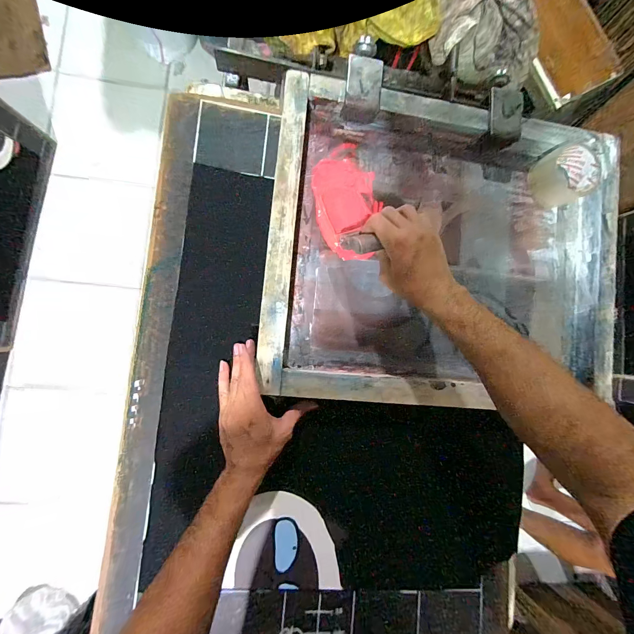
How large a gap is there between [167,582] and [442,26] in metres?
0.830

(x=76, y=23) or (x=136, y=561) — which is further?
(x=76, y=23)

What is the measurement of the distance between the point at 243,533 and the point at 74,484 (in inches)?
55.31

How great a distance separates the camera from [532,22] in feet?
1.611

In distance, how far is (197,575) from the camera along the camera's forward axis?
0.996 ft

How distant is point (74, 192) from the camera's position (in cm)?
120.1

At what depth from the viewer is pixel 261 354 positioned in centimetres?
41.2

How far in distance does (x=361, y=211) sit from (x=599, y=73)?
82.7cm

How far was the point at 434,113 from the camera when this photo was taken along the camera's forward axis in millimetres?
470

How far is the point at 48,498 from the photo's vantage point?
4.142 feet

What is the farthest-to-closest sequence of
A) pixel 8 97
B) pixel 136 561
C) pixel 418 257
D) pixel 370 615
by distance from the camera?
pixel 8 97 → pixel 370 615 → pixel 136 561 → pixel 418 257

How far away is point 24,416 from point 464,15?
1.778m

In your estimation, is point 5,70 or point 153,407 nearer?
point 153,407

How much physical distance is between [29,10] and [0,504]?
1.900 metres

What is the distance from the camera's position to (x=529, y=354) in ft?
1.022

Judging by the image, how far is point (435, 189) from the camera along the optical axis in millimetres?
499

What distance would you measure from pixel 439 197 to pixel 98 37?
1545mm

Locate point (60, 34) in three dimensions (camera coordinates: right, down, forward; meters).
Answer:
(-1.007, -1.109, 1.190)

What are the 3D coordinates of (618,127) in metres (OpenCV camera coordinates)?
(1.081, -0.680, 1.088)

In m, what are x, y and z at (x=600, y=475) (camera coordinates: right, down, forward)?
(0.241, 0.135, 0.258)

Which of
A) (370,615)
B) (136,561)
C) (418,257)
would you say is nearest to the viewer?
(418,257)

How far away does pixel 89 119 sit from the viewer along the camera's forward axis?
1.166 meters

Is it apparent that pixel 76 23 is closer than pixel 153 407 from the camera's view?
No
